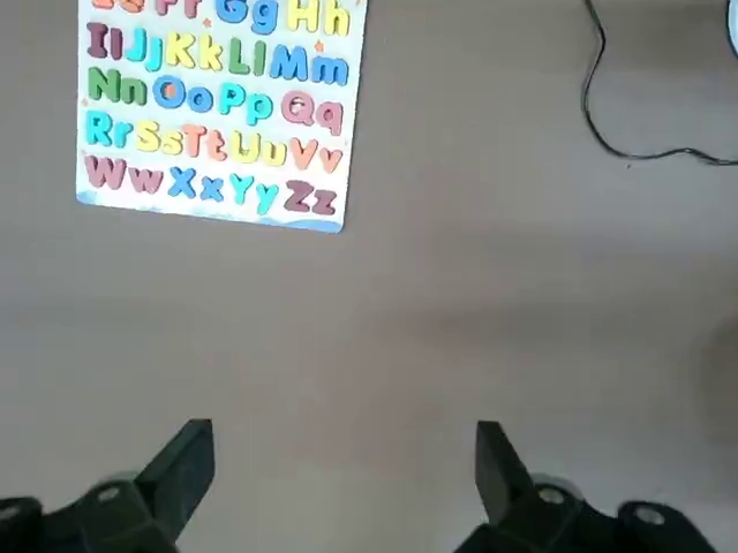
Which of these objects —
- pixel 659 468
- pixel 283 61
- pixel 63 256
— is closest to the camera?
pixel 283 61

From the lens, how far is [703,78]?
463 mm

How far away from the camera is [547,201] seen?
1.604 ft

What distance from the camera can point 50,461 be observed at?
1.837ft

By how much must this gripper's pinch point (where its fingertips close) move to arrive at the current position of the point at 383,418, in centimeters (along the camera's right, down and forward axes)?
(2.3, 11.4, 38.4)

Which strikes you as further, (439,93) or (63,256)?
(63,256)

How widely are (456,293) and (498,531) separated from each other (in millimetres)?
437

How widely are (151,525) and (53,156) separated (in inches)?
21.42

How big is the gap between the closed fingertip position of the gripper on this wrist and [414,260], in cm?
36.0

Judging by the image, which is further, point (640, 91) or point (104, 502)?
point (640, 91)

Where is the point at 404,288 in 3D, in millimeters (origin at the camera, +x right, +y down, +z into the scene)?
(38, 6, 510)

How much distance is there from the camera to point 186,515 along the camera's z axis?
0.121 meters

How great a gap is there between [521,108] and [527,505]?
46.1 centimetres

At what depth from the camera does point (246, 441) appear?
549 mm

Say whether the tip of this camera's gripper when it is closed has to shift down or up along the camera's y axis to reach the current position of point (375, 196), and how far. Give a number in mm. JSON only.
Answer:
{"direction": "up", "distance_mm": 146}

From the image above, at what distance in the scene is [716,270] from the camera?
499 mm

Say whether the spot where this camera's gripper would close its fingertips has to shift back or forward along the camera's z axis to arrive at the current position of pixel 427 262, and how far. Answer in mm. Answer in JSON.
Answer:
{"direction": "forward", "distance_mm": 348}

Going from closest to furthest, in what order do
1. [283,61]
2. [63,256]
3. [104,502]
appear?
1. [104,502]
2. [283,61]
3. [63,256]

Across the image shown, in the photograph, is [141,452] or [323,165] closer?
[323,165]

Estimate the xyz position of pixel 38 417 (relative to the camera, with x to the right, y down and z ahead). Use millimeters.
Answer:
(-412, 167, 549)

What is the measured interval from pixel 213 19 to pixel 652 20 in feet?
1.478

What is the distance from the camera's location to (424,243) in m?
0.500

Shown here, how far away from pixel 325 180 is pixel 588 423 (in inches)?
16.65

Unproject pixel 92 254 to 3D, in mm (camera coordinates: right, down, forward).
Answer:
(-319, -33, 509)

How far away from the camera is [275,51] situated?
1.512 ft

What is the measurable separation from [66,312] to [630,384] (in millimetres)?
672

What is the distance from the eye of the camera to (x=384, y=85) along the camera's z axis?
1.542 feet
